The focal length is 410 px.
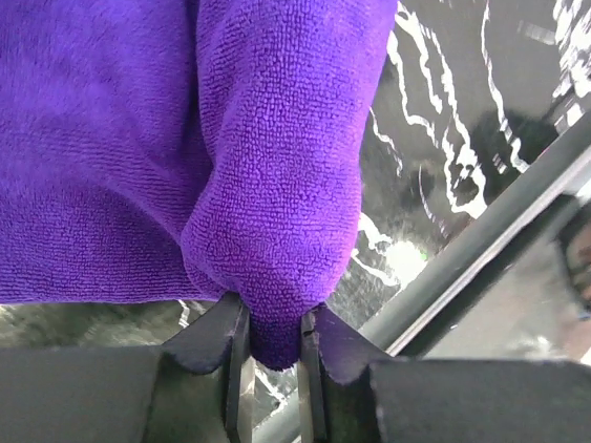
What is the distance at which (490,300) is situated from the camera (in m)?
0.236

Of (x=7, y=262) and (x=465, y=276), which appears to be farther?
(x=465, y=276)

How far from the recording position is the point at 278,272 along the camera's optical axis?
103mm

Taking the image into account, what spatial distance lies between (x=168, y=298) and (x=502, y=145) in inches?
7.18

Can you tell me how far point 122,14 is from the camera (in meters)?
0.124

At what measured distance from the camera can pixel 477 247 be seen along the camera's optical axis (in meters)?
0.228

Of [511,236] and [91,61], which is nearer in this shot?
[91,61]

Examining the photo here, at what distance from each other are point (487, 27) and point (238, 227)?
0.552 ft

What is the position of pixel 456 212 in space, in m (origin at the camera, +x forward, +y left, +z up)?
(0.211, -0.082, 0.004)

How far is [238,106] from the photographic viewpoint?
0.338 feet

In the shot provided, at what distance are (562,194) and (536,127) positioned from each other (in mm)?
53

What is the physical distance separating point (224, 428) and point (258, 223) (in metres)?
0.048

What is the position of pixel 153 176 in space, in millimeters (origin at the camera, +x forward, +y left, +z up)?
(129, 45, 14)

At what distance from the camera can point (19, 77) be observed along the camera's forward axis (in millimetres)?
114

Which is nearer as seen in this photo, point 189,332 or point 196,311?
point 189,332

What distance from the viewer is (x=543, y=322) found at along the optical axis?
0.853ft

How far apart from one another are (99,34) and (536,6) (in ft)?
0.671

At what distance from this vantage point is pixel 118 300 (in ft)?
0.438

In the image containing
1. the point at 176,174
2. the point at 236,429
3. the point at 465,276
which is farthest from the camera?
the point at 465,276

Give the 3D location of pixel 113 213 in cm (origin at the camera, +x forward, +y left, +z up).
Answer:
(12.8, 5.8, 0.2)

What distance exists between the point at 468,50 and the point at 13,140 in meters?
0.189

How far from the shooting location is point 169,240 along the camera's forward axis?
0.444ft

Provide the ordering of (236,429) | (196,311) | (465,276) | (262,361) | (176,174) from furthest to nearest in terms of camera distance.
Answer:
(465,276)
(196,311)
(176,174)
(262,361)
(236,429)
